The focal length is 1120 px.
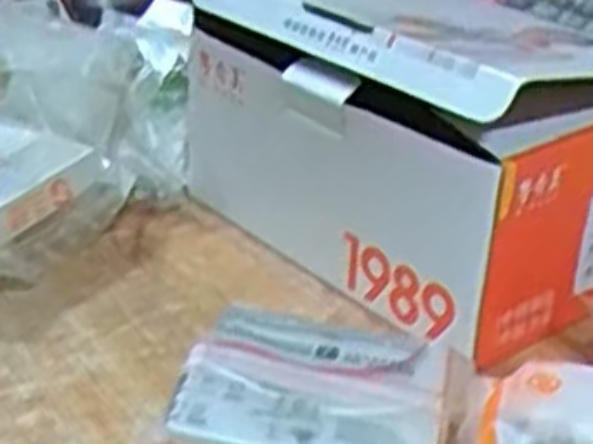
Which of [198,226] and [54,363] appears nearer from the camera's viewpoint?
[54,363]

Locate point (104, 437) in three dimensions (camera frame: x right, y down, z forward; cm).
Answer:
(-7.2, 8.0, 42.0)

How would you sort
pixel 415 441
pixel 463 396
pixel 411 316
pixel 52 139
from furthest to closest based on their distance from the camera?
pixel 52 139, pixel 411 316, pixel 463 396, pixel 415 441

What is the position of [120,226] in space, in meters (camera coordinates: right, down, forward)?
(-0.087, 0.002, 0.554)

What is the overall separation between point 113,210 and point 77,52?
81mm

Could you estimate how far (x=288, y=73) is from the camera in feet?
1.638

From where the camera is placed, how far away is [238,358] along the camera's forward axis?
1.282 ft

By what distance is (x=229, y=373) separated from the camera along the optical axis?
38.2cm

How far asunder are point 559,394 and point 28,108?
29.0cm

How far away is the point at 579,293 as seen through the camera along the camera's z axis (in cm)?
50.1

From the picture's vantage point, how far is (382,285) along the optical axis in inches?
19.59

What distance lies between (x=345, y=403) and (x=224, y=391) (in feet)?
0.136

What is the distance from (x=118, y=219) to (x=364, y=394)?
0.206m

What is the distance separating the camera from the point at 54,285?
50.9 centimetres

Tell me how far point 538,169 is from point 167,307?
0.172 m

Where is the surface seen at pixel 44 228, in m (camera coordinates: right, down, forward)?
(-0.114, 0.003, 0.504)

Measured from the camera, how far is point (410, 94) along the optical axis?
1.483ft

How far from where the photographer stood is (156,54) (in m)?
0.600

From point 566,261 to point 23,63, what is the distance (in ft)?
0.897

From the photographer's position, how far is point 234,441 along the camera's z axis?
361mm

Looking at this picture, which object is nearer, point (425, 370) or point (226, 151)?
point (425, 370)

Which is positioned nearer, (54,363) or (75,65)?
(54,363)

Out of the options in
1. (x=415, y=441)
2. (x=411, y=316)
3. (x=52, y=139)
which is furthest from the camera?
(x=52, y=139)
